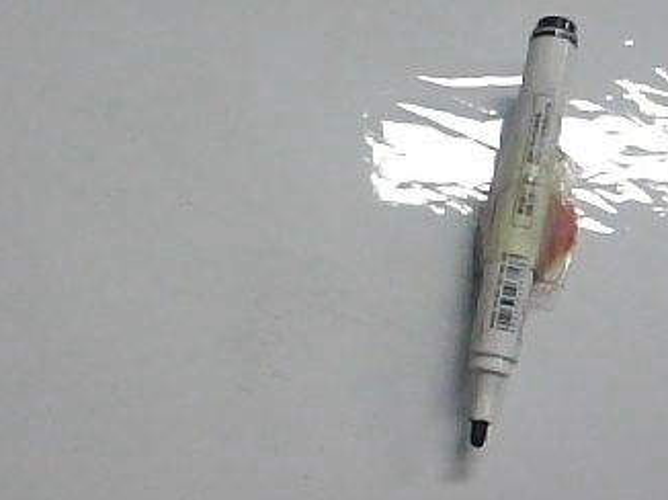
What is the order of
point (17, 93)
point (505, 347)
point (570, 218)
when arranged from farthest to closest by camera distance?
point (17, 93), point (570, 218), point (505, 347)

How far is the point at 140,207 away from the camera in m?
0.325

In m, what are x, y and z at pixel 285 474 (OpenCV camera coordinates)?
(-0.014, 0.066, 0.295)

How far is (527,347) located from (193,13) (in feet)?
0.526

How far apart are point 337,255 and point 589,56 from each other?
115mm

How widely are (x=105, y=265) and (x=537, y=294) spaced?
136 mm

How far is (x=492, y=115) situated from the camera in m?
0.341

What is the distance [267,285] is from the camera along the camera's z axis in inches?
12.44

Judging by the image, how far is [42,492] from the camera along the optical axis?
290 mm

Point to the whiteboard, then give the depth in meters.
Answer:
[9, 199], 0.324 meters

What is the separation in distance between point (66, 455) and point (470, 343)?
0.122m

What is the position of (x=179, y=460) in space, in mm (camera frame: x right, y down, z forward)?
(-45, 62, 295)

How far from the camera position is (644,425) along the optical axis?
305 millimetres

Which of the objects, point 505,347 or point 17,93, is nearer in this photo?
point 505,347

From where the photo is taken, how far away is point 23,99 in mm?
338

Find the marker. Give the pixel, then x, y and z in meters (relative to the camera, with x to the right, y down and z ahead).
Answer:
[517, 240], at (0.054, -0.003, 0.298)

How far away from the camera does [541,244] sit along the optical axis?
30.4 centimetres

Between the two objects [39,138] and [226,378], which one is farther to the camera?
[39,138]

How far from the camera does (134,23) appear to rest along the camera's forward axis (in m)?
0.350
